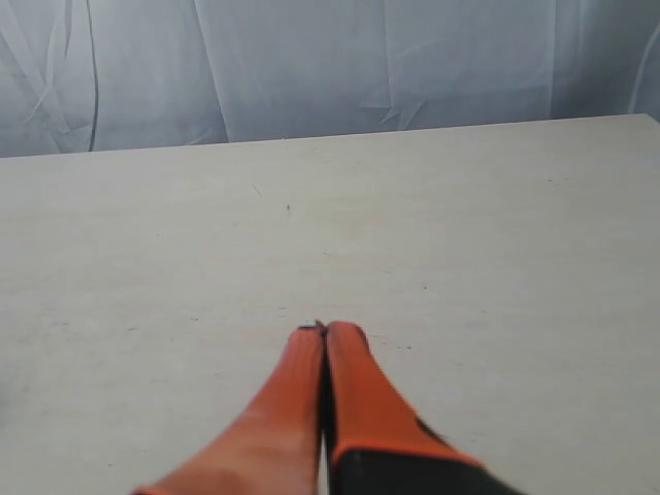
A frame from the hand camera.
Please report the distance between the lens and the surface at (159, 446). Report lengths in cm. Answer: The camera is 31.0 cm from the surface at (159, 446).
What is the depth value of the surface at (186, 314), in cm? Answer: About 40.7 cm.
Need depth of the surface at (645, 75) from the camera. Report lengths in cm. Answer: The surface at (645, 75) sits about 68.4 cm away.
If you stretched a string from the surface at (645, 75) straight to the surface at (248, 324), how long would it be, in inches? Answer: Roughly 24.8 in.
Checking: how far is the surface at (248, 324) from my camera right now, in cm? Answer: Around 39.0 cm.
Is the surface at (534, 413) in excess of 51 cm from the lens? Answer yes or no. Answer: no
